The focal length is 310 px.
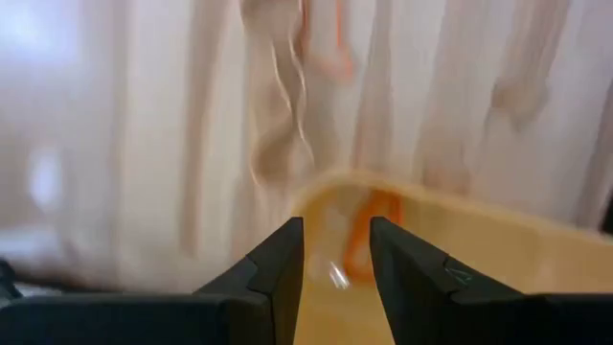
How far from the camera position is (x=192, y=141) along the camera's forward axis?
9.53 inches

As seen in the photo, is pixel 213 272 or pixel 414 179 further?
pixel 213 272

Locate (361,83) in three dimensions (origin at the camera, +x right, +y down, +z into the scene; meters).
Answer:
(0.038, -0.066, 0.224)

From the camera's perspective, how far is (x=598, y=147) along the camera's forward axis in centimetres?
21.8

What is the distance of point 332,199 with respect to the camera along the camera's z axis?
0.240 metres

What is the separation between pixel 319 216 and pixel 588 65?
8.41 inches

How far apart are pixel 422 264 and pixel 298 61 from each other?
188 mm

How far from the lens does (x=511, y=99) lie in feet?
0.712

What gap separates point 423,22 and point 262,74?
11.9cm

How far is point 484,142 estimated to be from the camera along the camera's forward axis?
0.735 feet

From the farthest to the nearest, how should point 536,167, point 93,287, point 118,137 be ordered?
point 93,287
point 118,137
point 536,167

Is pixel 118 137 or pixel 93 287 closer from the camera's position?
pixel 118 137

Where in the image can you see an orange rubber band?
[364, 230]

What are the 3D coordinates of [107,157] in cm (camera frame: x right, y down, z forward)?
(-16.4, -1.4, 25.0)

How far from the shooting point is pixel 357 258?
247 millimetres

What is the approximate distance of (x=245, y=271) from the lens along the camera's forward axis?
0.067 m

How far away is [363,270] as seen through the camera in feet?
0.814

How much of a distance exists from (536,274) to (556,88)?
0.138 meters
